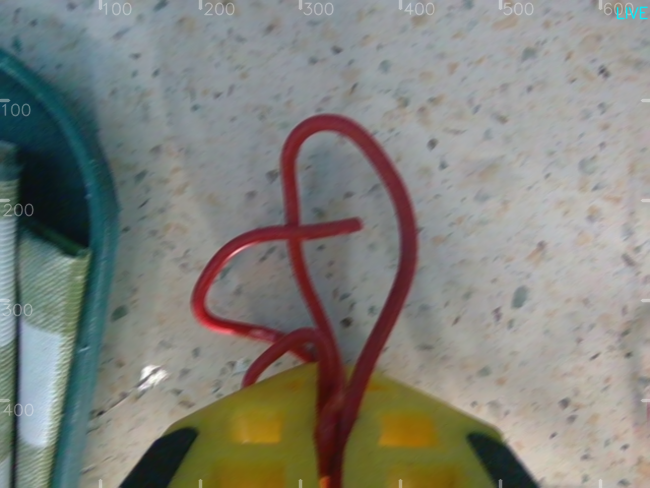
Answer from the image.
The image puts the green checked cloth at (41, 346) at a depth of 7.5 cm.
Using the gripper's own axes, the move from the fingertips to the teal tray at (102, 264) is 4.5 cm left, 3.4 cm up and 0.1 cm back.
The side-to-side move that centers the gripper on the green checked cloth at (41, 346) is 5.6 cm left.
